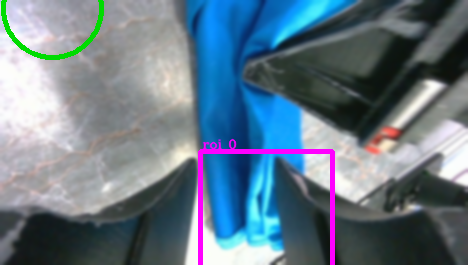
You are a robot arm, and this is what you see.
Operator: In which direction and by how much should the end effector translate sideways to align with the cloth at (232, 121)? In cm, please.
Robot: 0.2 to the left
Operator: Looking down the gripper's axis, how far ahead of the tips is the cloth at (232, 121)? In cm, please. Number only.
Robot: 3.5
